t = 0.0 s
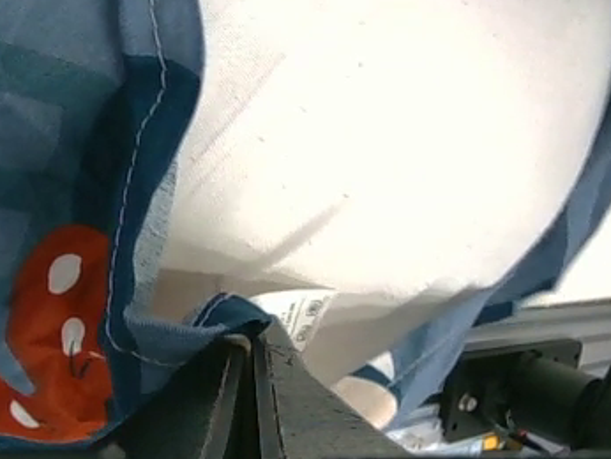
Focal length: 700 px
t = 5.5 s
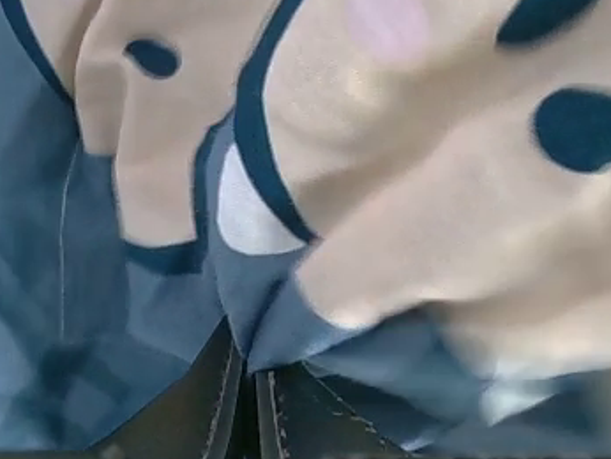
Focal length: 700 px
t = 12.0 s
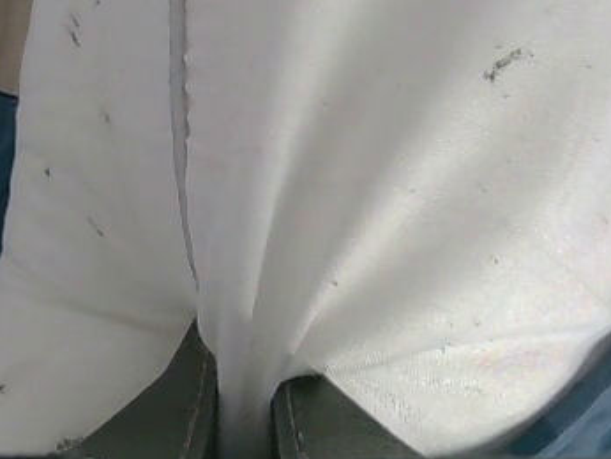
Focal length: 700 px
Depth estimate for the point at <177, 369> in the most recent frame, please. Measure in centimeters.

10.6 centimetres

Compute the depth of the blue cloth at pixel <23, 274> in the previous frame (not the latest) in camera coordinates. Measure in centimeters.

17.9 centimetres

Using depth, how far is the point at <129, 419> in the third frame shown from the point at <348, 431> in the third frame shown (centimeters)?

2.8 centimetres

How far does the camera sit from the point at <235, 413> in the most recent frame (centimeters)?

10.5 centimetres

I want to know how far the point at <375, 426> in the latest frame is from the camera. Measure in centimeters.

8.7 centimetres

